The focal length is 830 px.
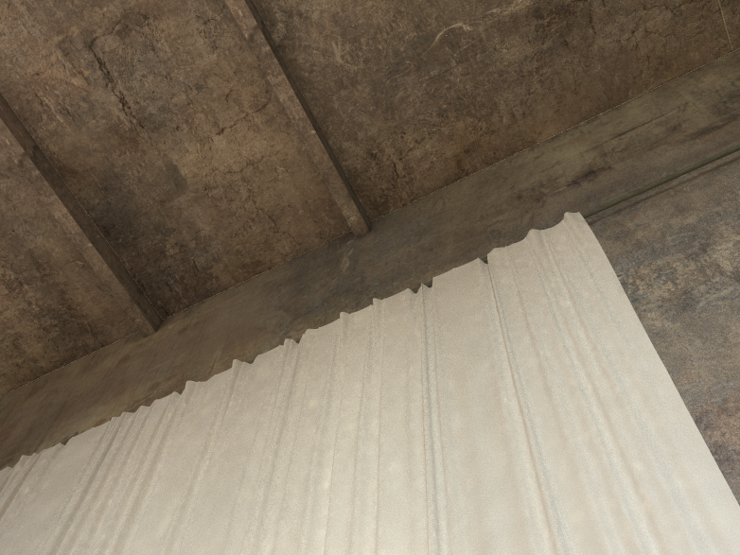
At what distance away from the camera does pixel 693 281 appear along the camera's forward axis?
6036 millimetres

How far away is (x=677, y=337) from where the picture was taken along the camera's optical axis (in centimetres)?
554

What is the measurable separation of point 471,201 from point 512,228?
4.26ft

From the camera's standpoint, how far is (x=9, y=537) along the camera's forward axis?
7.47m

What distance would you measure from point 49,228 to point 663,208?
7649mm

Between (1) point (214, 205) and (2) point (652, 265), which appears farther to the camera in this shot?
(1) point (214, 205)

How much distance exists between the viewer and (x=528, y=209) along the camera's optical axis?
8677 millimetres

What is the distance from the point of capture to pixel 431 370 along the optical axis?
646 centimetres

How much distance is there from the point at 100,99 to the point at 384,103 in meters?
3.37

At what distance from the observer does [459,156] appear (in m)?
10.4

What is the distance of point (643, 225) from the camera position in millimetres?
7161

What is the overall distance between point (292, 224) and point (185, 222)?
1.38 meters

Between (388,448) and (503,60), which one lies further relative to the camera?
(503,60)

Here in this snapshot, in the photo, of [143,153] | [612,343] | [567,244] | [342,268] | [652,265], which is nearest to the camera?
[612,343]

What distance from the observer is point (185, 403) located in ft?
26.8

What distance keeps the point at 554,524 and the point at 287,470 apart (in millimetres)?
2476

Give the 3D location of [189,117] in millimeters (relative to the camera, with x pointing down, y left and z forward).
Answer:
(-1900, 2157, 10335)

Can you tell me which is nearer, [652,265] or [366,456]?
[366,456]

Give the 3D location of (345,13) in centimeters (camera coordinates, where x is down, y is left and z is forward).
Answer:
(-296, 26, 978)

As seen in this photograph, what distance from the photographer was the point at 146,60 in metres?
10.1

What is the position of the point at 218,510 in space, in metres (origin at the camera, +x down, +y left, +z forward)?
(1.74, 1.14, 6.14)

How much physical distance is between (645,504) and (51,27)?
8.68m

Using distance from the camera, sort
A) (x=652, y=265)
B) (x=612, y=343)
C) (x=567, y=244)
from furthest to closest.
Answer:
(x=567, y=244), (x=652, y=265), (x=612, y=343)
